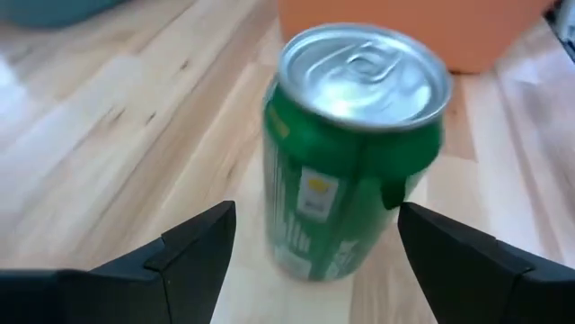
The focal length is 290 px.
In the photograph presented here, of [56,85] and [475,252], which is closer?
[475,252]

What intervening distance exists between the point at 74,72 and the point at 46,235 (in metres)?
0.17

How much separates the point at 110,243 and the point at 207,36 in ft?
0.82

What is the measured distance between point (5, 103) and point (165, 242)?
283mm

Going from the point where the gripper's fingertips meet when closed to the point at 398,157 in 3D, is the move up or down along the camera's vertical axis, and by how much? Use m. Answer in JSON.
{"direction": "up", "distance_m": 0.021}

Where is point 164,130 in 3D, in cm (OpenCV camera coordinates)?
(-10.4, -2.9, 24.0)

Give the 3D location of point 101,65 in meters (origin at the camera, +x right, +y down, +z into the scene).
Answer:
(-0.189, -0.099, 0.288)

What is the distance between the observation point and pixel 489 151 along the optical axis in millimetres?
247

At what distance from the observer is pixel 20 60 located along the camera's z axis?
28.3 cm

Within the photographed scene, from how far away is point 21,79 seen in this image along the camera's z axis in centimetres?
26.6

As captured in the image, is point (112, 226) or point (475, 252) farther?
point (112, 226)

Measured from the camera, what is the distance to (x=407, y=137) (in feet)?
0.28

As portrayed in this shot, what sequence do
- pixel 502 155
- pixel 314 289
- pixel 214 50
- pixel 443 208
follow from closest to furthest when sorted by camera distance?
1. pixel 314 289
2. pixel 443 208
3. pixel 502 155
4. pixel 214 50

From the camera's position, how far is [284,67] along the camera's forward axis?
90 mm

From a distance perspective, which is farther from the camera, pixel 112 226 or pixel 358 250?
pixel 112 226

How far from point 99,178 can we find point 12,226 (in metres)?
0.05

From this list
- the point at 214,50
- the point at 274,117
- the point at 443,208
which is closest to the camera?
the point at 274,117

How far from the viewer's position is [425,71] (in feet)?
0.31

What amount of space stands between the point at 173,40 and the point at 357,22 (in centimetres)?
20.0

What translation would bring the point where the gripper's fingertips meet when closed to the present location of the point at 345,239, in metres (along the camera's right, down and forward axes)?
(0.012, 0.011, 0.008)

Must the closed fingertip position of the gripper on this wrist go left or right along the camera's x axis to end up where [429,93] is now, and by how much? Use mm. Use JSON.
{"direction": "right", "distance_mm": 33}

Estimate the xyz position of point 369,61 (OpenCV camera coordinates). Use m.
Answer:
(0.026, -0.034, 0.096)

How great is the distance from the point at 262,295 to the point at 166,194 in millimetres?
96

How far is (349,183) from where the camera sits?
88 millimetres

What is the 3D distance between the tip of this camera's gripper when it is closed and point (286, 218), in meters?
0.01

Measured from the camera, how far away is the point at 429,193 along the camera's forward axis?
21.6 centimetres

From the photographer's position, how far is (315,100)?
0.08m
